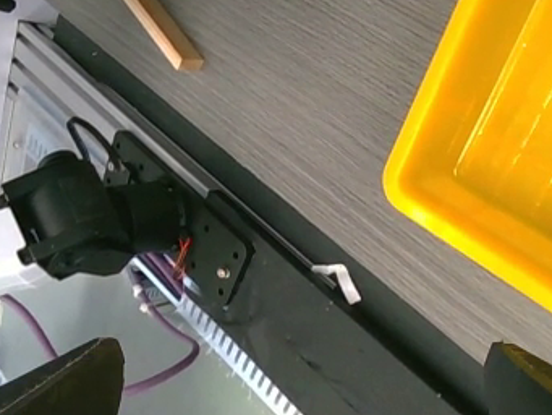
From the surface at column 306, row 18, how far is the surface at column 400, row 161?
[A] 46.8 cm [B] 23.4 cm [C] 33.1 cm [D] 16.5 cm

[D] 16.5 cm

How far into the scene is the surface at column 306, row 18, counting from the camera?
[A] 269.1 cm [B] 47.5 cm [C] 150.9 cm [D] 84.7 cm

[B] 47.5 cm

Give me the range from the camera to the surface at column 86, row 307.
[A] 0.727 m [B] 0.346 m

[A] 0.727 m

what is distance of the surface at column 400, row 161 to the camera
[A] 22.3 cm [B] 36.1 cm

[B] 36.1 cm

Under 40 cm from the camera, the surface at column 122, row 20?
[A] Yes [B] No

[B] No

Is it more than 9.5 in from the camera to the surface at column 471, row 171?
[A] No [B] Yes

[B] Yes

